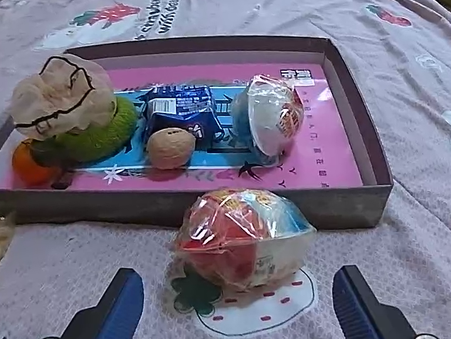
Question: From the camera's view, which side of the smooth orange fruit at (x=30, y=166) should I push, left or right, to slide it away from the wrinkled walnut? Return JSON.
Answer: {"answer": "right"}

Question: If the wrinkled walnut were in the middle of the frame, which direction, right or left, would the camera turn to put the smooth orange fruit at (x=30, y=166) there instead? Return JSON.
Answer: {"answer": "left"}

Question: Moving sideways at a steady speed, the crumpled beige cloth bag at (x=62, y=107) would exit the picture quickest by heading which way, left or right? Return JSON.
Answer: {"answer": "left"}

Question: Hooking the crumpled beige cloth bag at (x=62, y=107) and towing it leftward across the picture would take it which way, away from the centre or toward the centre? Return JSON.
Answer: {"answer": "away from the centre"}

